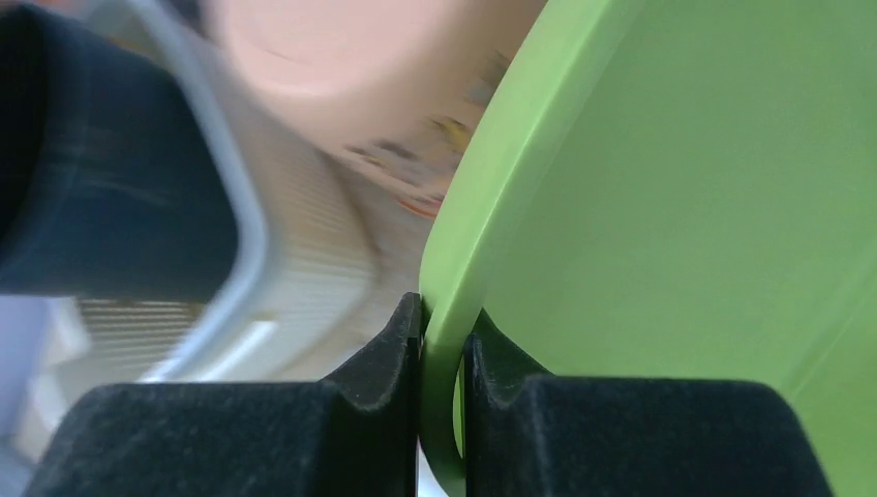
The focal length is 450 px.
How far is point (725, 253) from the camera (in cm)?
19.3
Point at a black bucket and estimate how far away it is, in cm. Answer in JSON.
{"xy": [120, 232], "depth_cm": 32.1}
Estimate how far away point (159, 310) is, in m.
0.510
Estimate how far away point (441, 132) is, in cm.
27.5
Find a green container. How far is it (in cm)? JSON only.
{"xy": [653, 237], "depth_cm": 18.5}
